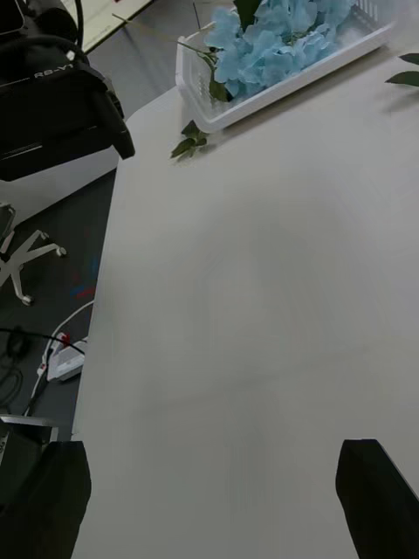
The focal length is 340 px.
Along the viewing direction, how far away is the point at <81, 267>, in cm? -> 213.3 centimetres or so.
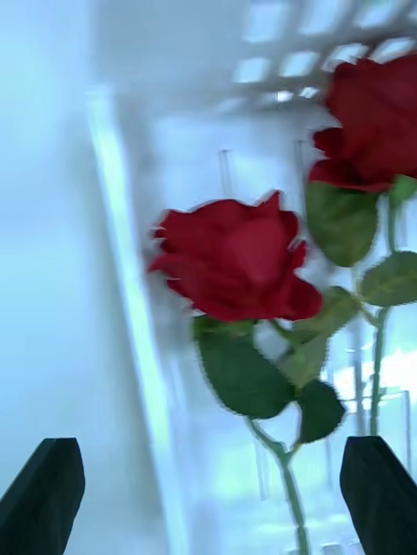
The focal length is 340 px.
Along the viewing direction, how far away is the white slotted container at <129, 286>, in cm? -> 19.4 centimetres or so.
